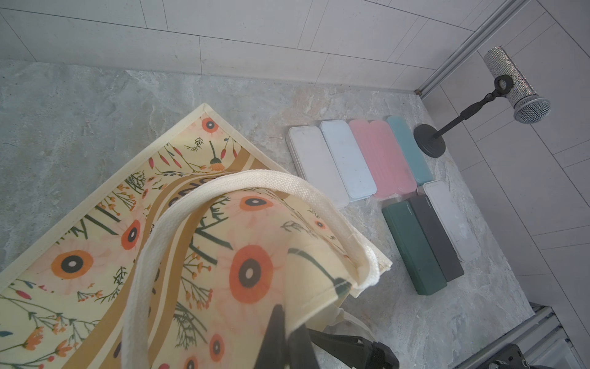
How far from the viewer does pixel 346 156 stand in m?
0.50

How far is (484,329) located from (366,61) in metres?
0.71

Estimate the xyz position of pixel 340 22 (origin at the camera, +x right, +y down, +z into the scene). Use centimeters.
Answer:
(12.7, -38.0, 48.7)

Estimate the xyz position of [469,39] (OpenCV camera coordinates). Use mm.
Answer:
(563, -445, 633)

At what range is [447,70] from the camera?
69.9 centimetres

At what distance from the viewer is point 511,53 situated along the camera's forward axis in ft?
1.92

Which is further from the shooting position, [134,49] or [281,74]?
[281,74]

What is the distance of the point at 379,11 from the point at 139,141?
0.60 meters

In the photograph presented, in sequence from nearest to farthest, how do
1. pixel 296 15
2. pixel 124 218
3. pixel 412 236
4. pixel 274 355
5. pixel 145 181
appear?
1. pixel 274 355
2. pixel 124 218
3. pixel 145 181
4. pixel 296 15
5. pixel 412 236

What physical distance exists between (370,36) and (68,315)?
77.8cm

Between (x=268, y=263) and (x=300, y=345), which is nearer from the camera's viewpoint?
(x=300, y=345)

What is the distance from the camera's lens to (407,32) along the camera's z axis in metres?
0.56

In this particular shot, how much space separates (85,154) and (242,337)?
0.42m

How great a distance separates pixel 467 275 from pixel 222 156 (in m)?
0.66

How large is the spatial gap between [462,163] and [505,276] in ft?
1.14

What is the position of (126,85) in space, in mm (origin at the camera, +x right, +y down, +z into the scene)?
(-326, -206, 419)

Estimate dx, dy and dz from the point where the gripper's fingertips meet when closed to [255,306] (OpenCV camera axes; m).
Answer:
(-0.018, 0.009, 0.022)

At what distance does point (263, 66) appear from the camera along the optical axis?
0.53 meters

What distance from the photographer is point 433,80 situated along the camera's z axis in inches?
29.02

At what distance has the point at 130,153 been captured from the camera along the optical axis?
373 millimetres

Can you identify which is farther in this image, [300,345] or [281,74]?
[281,74]

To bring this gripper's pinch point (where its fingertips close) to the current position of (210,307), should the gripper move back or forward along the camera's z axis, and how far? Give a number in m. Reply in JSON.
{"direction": "forward", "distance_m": 0.033}

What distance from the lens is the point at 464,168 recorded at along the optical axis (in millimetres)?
709

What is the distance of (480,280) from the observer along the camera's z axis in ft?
1.74

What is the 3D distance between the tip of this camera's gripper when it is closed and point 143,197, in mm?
338

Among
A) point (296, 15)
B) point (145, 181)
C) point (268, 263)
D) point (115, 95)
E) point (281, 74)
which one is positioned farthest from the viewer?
point (281, 74)

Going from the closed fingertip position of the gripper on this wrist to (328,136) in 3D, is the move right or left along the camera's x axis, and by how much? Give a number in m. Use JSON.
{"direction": "right", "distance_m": 0.103}
